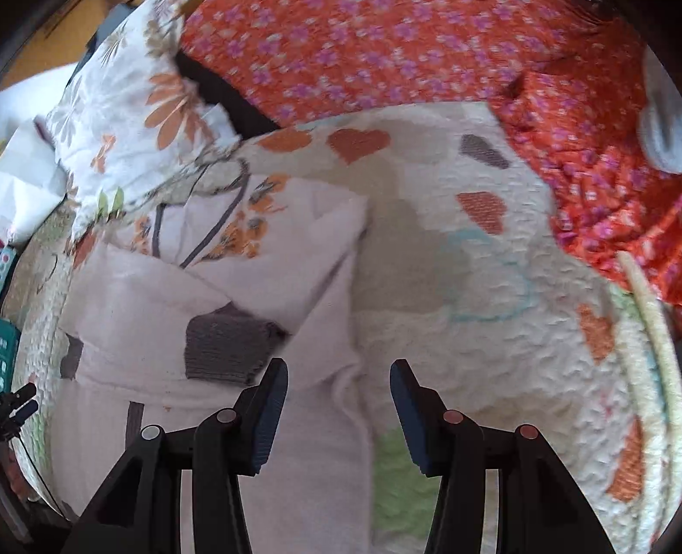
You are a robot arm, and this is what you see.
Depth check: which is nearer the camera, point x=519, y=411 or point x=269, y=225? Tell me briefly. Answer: The nearer one is point x=519, y=411.
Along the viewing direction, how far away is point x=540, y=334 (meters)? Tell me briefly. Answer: That's 0.168m.
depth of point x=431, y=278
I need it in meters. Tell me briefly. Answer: Roughly 0.212m.
